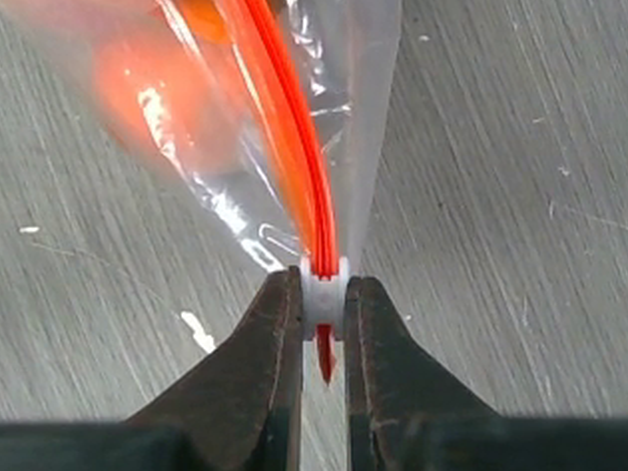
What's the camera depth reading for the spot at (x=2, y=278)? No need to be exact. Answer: about 353 millimeters
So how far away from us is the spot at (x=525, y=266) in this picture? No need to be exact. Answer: about 353 millimeters
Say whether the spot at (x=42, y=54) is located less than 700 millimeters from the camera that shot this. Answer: yes
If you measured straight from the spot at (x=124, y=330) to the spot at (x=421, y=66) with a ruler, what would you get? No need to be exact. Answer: about 177 millimeters
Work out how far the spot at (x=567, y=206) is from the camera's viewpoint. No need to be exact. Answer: about 351 millimeters
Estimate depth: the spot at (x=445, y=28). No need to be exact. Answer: about 344 millimeters
